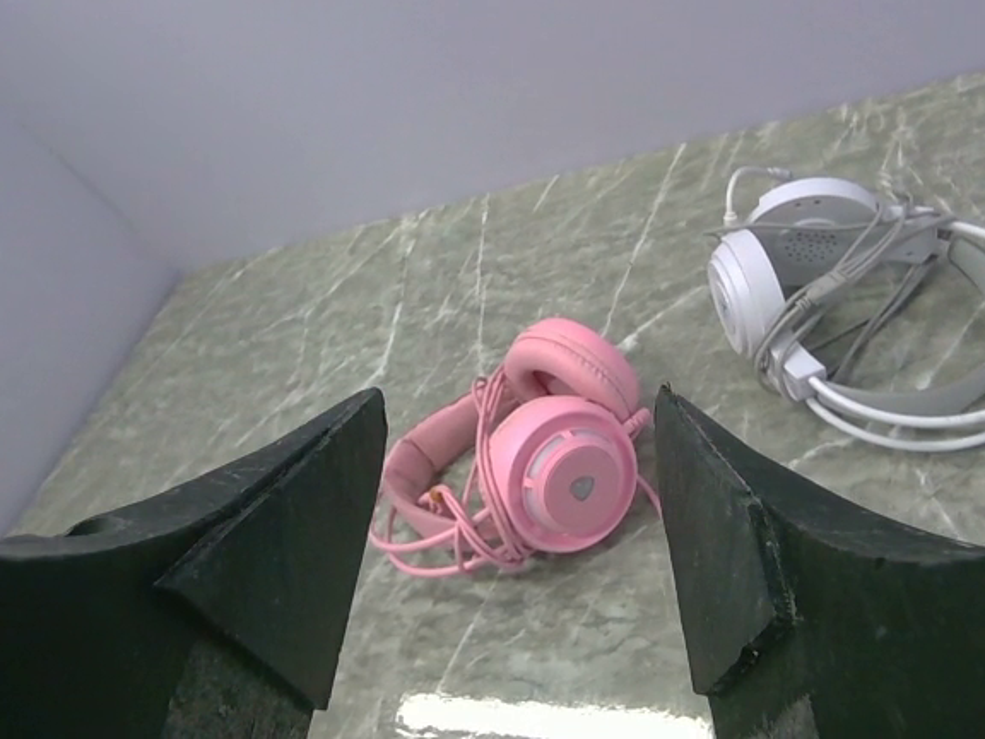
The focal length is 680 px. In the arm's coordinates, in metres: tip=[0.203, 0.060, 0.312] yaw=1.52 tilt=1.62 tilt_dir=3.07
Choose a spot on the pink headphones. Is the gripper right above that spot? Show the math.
Pink headphones: at (554, 474)
Going straight down, the gripper lands at: (772, 724)
Error right in the picture ≈ -0.091 m
Error up in the picture ≈ 0.128 m
Picture right, in the arm's axes = (cos(yaw), sin(yaw)) = (cos(1.52), sin(1.52)) = (0.051, 0.999)
Picture up, in the arm's axes = (-sin(yaw), cos(yaw)) = (-0.999, 0.051)
Move = error right × picture right + error up × picture up = -0.091 × (0.051, 0.999) + 0.128 × (-0.999, 0.051) = (-0.133, -0.084) m
Target = tip + move = (0.203, 0.060) + (-0.133, -0.084) = (0.070, -0.024) m
Length of the move = √((-0.133)² + (-0.084)²) = 0.157 m
Lined up (within 0.02 m)? 0.157 ≥ 0.02, so no
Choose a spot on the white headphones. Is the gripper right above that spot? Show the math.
White headphones: at (818, 233)
Going straight down, the gripper lands at: (772, 724)
Error right in the picture ≈ 0.105 m
Error up in the picture ≈ 0.282 m
Picture right, in the arm's axes = (cos(yaw), sin(yaw)) = (cos(1.52), sin(1.52)) = (0.051, 0.999)
Picture up, in the arm's axes = (-sin(yaw), cos(yaw)) = (-0.999, 0.051)
Move = error right × picture right + error up × picture up = 0.105 × (0.051, 0.999) + 0.282 × (-0.999, 0.051) = (-0.276, 0.119) m
Target = tip + move = (0.203, 0.060) + (-0.276, 0.119) = (-0.073, 0.179) m
Length of the move = √((-0.276)² + 0.119²) = 0.301 m
Lined up (within 0.02 m)? 0.301 ≥ 0.02, so no
